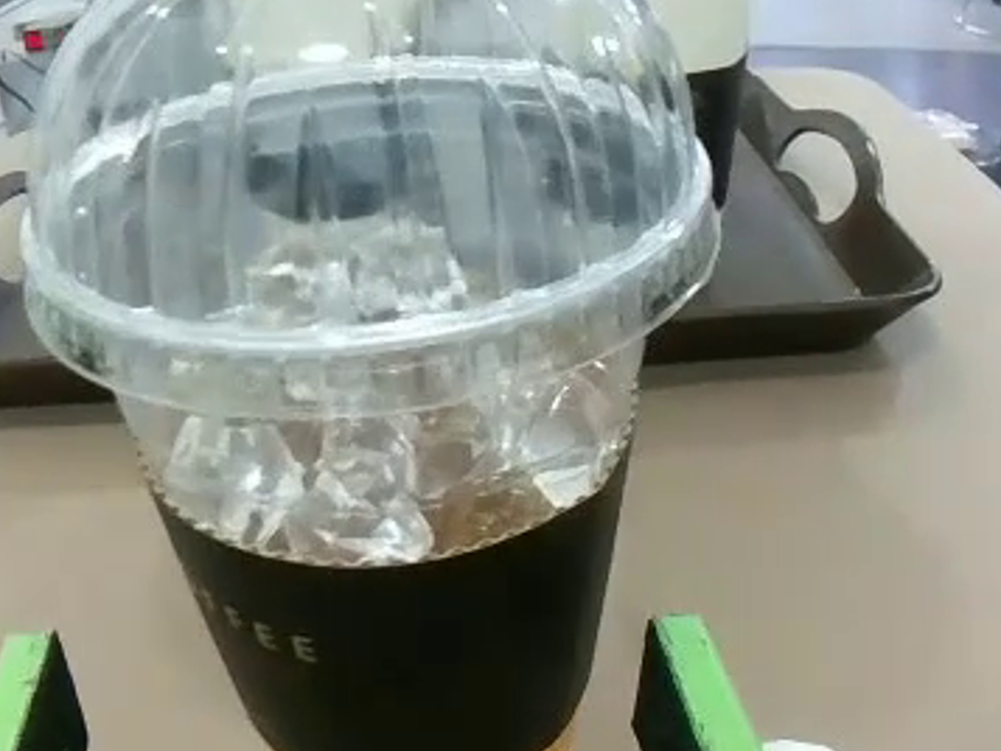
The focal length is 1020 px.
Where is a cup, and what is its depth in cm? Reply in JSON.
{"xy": [365, 242], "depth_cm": 9.9}
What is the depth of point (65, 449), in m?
0.33
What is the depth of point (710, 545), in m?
0.27
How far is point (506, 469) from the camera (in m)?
0.12
